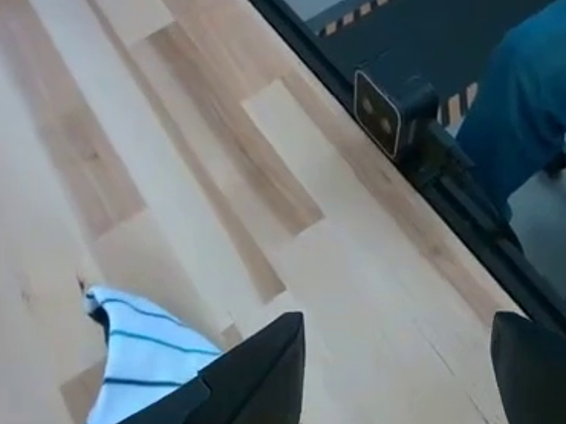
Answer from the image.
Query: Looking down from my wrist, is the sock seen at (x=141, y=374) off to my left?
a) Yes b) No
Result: a
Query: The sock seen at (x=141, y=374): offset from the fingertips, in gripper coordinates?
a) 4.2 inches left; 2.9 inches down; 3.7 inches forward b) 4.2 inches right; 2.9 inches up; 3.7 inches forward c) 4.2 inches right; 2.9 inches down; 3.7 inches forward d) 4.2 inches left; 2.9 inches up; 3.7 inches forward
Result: a
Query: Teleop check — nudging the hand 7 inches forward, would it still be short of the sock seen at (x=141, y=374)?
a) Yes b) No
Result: b
